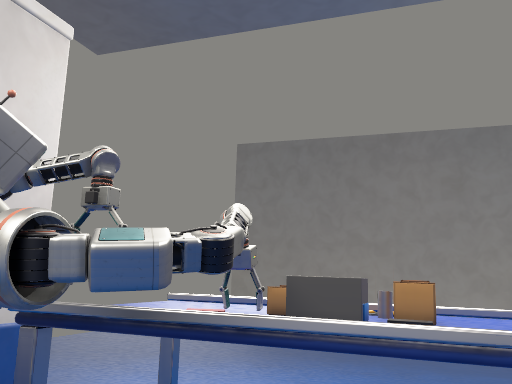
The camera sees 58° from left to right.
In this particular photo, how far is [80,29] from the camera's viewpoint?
6.285 m

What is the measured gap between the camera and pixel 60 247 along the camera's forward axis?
913mm

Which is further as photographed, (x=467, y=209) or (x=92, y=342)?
(x=467, y=209)

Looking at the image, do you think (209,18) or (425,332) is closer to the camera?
(425,332)

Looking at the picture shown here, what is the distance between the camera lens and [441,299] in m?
9.396

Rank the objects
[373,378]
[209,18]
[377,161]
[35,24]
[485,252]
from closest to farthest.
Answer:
[35,24]
[373,378]
[209,18]
[485,252]
[377,161]

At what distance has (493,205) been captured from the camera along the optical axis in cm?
937.8

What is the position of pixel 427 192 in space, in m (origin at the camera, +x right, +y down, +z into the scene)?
(3.627, 0.011, 9.857)

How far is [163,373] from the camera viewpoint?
2.056 m

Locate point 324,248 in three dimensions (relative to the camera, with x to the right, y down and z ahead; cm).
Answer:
(152.8, 126.0, 1039.4)

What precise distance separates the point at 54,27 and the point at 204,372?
3451mm

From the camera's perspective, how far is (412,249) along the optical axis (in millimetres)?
9756

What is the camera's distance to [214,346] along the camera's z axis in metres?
6.466

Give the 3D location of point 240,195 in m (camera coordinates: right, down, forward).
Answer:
(-0.377, 0.085, 11.329)

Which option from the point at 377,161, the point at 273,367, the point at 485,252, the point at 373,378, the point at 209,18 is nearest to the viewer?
the point at 373,378

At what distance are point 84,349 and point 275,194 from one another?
610.2 centimetres

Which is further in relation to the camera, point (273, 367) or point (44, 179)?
point (273, 367)

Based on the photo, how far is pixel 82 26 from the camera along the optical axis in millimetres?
6206

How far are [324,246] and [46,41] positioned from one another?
7930mm

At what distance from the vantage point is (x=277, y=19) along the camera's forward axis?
5.876m

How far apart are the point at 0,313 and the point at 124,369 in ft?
6.561

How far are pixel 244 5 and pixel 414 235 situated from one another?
629.0 centimetres

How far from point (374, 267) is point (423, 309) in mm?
8901
